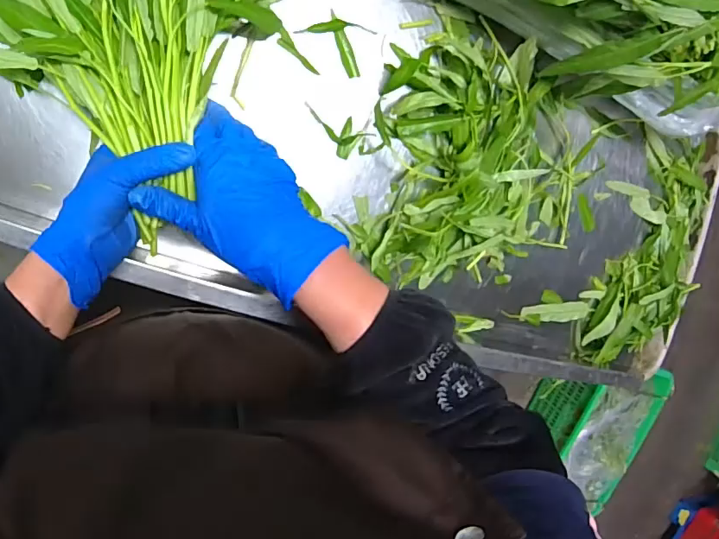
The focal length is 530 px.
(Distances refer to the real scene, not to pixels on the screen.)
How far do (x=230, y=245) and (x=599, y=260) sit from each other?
51.9 centimetres

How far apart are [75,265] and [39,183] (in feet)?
0.510

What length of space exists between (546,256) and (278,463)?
47.8 cm

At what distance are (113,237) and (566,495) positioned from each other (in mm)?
359

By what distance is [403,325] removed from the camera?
34.9cm

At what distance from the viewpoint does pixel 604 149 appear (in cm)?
62.9

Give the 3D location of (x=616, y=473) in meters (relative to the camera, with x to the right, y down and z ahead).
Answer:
(0.956, 0.746, 1.654)

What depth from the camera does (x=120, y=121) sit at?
1.169ft

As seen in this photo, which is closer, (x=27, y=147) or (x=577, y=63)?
(x=27, y=147)

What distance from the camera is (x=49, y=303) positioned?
32.0 centimetres

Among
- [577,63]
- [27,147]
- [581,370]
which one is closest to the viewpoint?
[27,147]

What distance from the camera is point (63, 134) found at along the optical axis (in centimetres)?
41.9

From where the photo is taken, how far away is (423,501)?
0.250m

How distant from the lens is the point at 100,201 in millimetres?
331

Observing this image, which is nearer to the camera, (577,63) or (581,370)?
(577,63)

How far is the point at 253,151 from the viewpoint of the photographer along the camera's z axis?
37.7 centimetres

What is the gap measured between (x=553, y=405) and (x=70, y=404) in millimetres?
1597

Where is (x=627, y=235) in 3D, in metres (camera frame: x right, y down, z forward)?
(0.382, -0.031, 0.680)

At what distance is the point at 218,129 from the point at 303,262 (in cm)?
12.9

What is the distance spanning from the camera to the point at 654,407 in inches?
64.41

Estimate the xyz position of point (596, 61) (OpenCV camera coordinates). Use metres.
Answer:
(0.241, -0.184, 0.451)

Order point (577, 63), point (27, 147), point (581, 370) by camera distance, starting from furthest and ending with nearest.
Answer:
point (581, 370) > point (577, 63) > point (27, 147)
